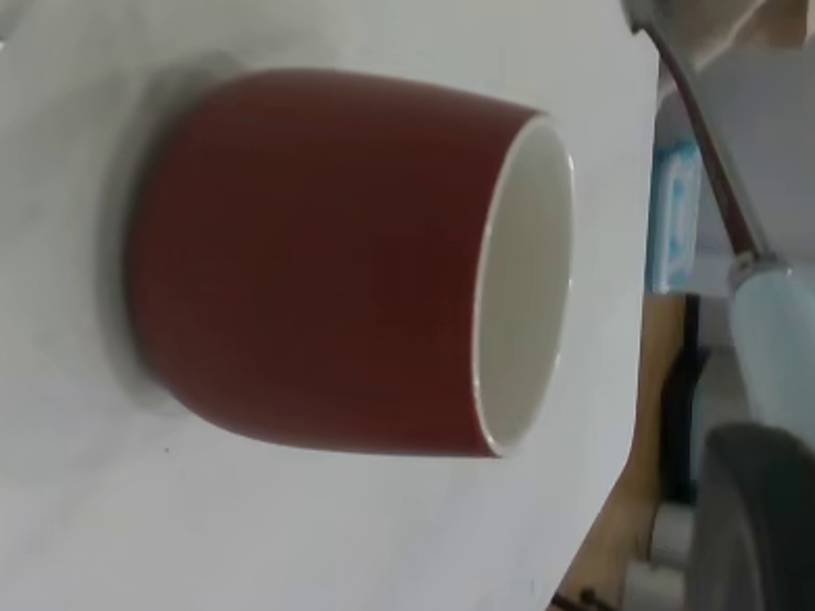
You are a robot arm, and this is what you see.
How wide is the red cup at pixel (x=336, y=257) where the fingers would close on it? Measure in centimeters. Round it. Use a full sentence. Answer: A grasp on the red cup at pixel (x=336, y=257) requires a jaw opening of about 11 cm.
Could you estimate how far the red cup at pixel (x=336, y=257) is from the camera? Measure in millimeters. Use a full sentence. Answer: From the viewpoint of this photo, the red cup at pixel (x=336, y=257) is 270 mm away.
